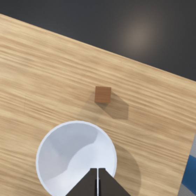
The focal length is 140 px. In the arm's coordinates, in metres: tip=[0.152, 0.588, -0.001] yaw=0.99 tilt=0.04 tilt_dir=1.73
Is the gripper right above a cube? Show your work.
Cube: pixel (102, 94)
Spot straight below the gripper: (95, 147)
Error right in the image ~ 0.009 m
Error up in the image ~ 0.079 m
Image right, in the arm's axes = (cos(yaw), sin(yaw)) = (cos(0.99), sin(0.99)) = (0.549, 0.836)
Image up, in the arm's axes = (-sin(yaw), cos(yaw)) = (-0.836, 0.549)
Move = error right * image right + error up * image up = 0.009 * (0.549, 0.836) + 0.079 * (-0.836, 0.549) = (-0.061, 0.051) m
Goal = tip + move = (0.152, 0.588) + (-0.061, 0.051) = (0.091, 0.639) m
Distance to move = sqrt((-0.061)**2 + 0.051**2) = 0.080 m
Lined up (within 0.02 m)? 0.080 >= 0.02, so no
